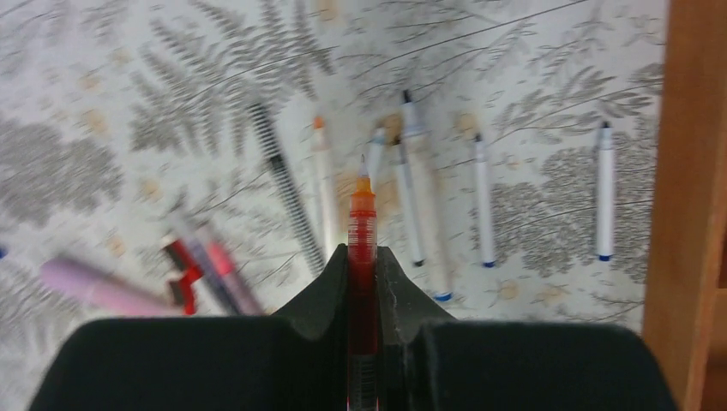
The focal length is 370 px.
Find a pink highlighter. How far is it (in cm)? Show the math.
Position in the image: (69, 277)
Endpoints: (105, 307), (116, 278)
Size in pixels = √((116 − 105)² + (307 − 278)²) = 31 px
True size ≈ 2.4 cm
Distance from the camera = focal length × true size ÷ size in pixels = 370 × 2.4 ÷ 31 = 28.6 cm
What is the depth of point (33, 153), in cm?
27.5
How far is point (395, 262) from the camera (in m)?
0.124
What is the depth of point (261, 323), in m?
0.035
